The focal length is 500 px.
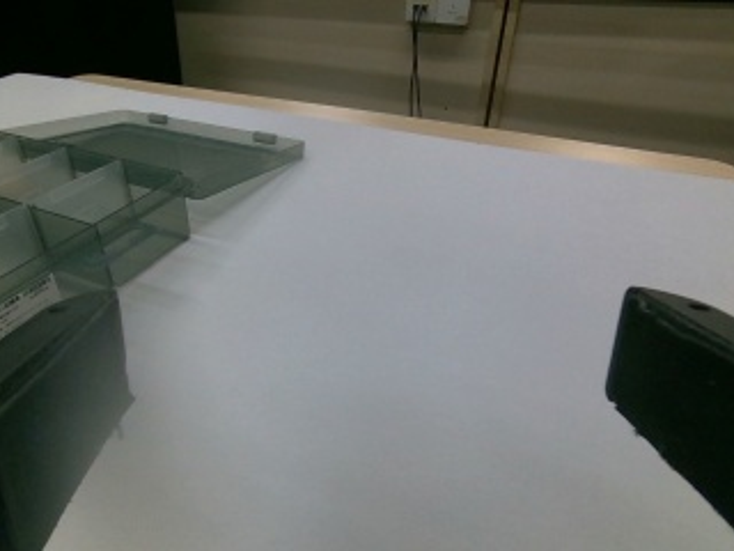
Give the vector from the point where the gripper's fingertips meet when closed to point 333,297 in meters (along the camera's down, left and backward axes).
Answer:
(0.005, 0.015, -0.140)

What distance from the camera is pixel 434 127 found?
20.67 inches

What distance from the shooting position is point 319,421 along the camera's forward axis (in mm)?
191

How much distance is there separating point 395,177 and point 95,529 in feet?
0.941

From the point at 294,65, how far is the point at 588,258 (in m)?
1.544

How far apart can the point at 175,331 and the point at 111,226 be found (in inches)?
2.39

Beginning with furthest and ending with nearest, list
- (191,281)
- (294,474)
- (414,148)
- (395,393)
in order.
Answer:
(414,148)
(191,281)
(395,393)
(294,474)

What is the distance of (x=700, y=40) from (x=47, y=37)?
1.531 meters

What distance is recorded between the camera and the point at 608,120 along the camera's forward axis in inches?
57.09

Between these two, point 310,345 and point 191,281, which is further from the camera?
point 191,281

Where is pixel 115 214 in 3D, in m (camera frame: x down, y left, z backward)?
(-0.029, 0.122, -0.231)

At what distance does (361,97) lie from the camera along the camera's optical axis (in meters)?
1.617

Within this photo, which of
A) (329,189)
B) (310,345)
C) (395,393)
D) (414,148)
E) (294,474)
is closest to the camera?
(294,474)

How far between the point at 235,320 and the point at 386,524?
0.388 ft

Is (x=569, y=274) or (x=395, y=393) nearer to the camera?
(x=395, y=393)

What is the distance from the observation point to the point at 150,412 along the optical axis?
189mm

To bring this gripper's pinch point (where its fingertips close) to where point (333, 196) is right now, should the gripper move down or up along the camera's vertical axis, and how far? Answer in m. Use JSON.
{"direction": "up", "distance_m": 0.061}

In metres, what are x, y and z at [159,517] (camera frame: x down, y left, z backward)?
(0.079, 0.067, -0.156)

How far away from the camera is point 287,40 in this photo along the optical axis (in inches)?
62.64

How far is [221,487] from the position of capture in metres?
0.165

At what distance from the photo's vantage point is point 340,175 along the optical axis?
370 millimetres

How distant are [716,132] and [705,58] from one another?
19.3cm

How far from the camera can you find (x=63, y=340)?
67 millimetres

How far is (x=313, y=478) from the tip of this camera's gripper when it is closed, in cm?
8.7

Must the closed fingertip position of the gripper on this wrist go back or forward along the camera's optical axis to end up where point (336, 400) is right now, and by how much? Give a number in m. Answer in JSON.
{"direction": "forward", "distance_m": 0.086}

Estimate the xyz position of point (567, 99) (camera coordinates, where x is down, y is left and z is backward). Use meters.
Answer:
(-0.494, -0.560, -1.455)

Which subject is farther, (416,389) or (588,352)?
(588,352)
